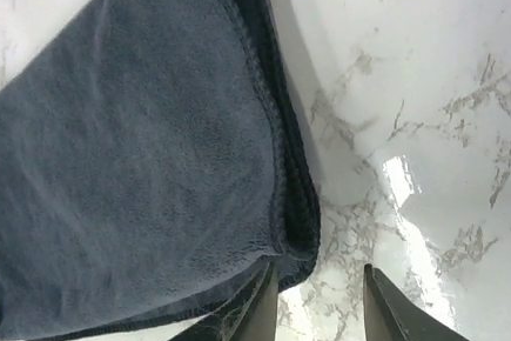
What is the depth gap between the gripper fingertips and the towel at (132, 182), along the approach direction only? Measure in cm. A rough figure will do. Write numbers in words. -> Nine centimetres.
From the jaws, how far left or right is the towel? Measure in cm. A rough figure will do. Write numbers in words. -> Left ten centimetres.
